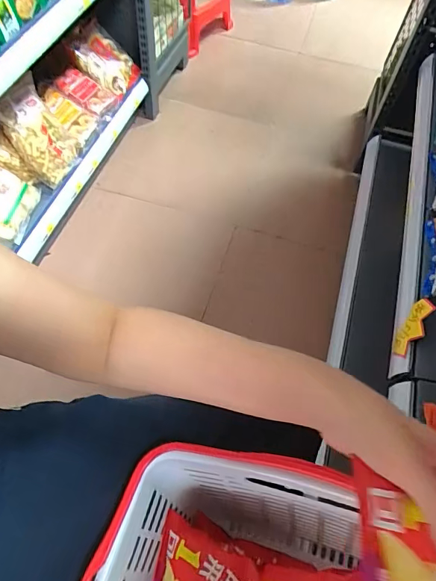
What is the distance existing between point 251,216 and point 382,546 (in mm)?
1141

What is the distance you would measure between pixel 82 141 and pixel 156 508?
1036 mm

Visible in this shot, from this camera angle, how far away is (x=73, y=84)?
1.223 m

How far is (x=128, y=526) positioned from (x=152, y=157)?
1.259m

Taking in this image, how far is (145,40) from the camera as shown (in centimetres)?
126.4

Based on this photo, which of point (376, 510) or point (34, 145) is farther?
point (34, 145)

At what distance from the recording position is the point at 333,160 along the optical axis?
146.0 cm

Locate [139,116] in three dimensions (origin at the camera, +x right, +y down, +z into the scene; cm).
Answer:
(-28.0, -62.2, 150.4)

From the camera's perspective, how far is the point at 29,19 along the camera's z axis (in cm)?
84.0

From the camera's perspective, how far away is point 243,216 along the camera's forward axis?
130.3 centimetres

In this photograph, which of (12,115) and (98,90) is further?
(98,90)

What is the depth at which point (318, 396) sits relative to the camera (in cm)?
26.7

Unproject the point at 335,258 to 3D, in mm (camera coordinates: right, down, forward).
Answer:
(372, -100, 1326)

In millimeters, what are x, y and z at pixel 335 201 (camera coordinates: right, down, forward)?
(389, -295, 1390)

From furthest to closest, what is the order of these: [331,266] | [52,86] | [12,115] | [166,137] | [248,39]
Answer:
[248,39], [166,137], [331,266], [52,86], [12,115]

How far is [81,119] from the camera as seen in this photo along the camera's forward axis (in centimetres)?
116.1

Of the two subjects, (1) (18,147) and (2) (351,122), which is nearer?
(1) (18,147)

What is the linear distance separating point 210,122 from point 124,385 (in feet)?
4.544

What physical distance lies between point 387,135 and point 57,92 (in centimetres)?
101.5

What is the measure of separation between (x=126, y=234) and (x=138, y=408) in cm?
96.1

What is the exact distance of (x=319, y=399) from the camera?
266 millimetres

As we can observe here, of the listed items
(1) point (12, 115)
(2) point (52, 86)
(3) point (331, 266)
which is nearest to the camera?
(1) point (12, 115)

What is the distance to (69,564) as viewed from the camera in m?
0.355
